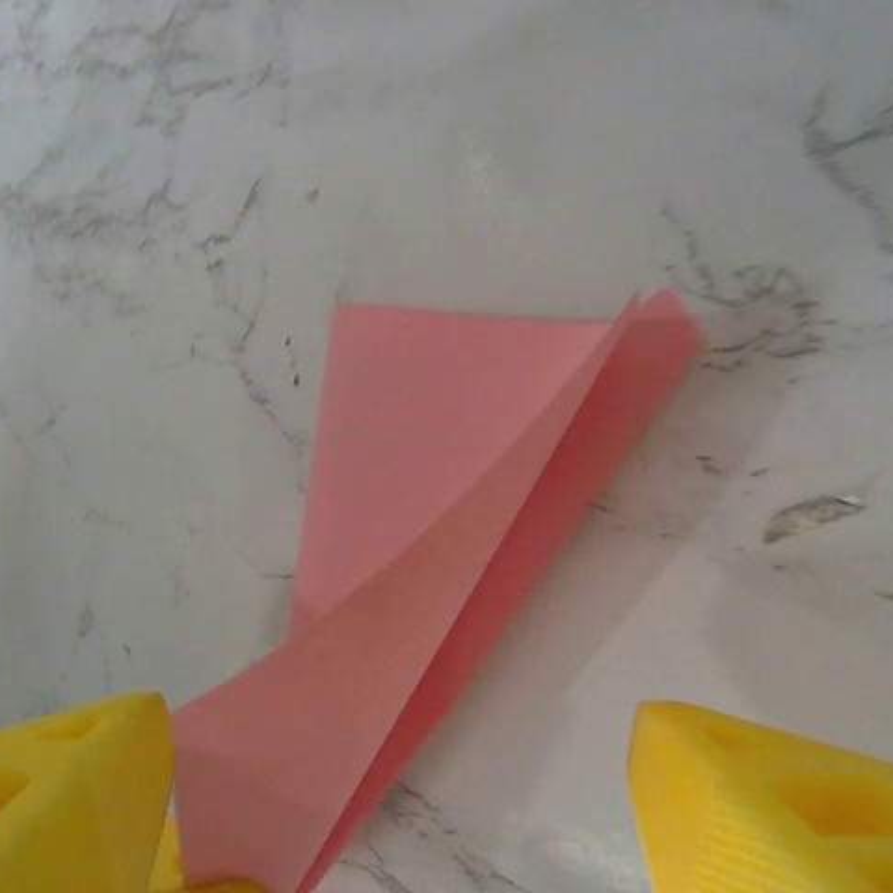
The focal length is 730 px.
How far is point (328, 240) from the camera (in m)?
0.17
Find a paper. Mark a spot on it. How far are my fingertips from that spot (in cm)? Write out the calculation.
Where the fingertips would meet: pixel (402, 735), depth ≈ 9.3 cm
Paper: pixel (469, 436), depth ≈ 15.0 cm
Forward = object depth − fingertip depth = 15.0 − 9.3 = 5.7 cm
Right of the fingertips ≈ 1.4 cm
Down from the fingertips ≈ -3.9 cm
Distance = √(forward² + right² + down²) = √(5.7² + 1.4² + (-3.9)²) = 7.0 cm
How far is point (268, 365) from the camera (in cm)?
18.8
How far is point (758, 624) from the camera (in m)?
0.12
